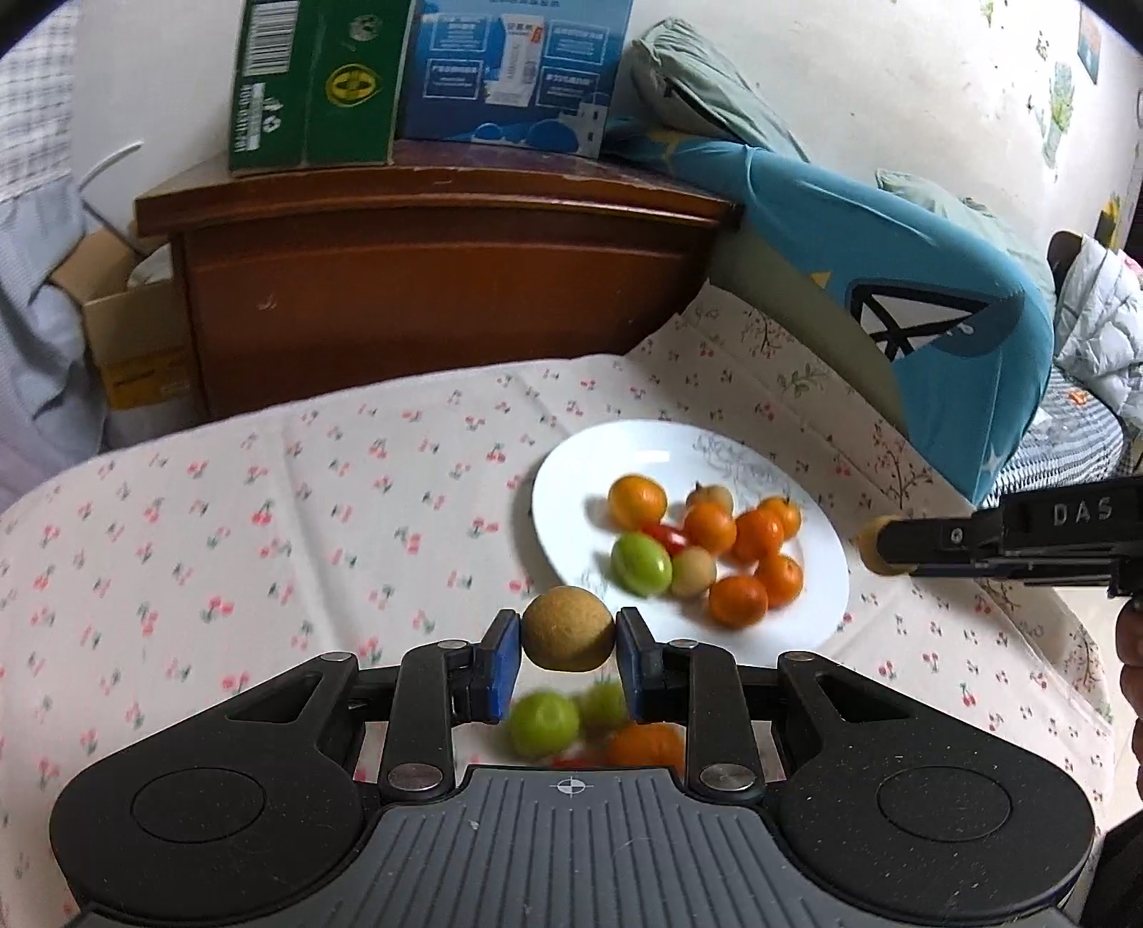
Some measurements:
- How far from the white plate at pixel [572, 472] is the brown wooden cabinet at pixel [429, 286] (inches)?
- 7.4 inches
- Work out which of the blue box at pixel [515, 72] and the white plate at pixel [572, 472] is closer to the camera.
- the white plate
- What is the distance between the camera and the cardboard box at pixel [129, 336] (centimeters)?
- 37.1 centimeters
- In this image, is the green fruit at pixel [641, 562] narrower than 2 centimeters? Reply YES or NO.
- NO
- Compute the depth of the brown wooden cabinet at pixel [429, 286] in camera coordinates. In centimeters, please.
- 37.6 centimeters
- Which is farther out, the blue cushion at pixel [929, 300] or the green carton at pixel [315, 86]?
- the blue cushion
